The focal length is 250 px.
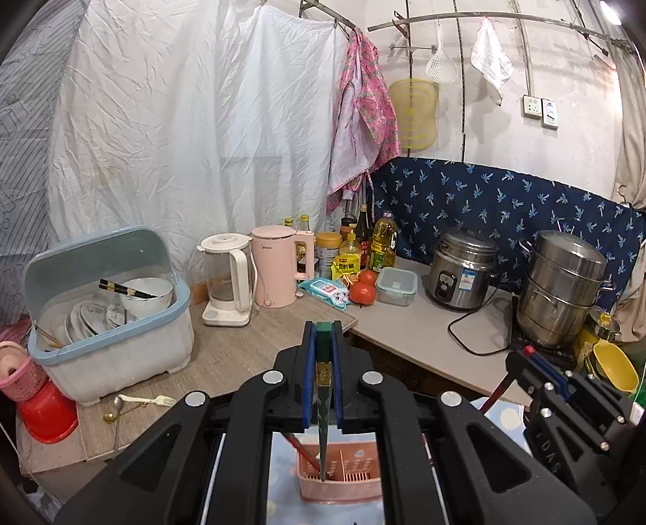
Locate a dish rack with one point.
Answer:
(104, 316)

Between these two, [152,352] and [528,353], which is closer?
[528,353]

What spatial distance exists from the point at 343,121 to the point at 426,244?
70.3 cm

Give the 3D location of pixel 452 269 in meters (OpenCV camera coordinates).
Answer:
(0.439, 0.024, 0.783)

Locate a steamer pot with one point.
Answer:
[562, 279]

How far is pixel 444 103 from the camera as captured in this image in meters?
0.946

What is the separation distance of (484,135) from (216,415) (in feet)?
4.200

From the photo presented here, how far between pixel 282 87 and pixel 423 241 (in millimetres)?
942

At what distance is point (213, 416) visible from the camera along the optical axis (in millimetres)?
60

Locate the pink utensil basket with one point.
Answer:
(344, 485)

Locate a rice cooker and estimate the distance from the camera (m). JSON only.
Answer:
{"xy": [463, 271], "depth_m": 0.758}

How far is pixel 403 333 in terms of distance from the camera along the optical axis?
0.722 m

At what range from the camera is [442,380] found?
0.569 m

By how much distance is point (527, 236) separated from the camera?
0.797 m

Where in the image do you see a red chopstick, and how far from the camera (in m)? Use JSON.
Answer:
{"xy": [300, 446], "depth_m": 0.271}

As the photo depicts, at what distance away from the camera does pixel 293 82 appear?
78.4 cm

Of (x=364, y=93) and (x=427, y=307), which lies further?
(x=364, y=93)

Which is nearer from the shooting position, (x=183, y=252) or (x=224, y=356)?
(x=224, y=356)

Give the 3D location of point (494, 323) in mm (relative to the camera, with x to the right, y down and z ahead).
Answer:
(620, 222, 744)

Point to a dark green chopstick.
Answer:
(323, 411)

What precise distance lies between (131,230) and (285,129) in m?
0.654

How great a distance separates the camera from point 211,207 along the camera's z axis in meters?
0.697

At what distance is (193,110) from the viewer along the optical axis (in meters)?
0.534
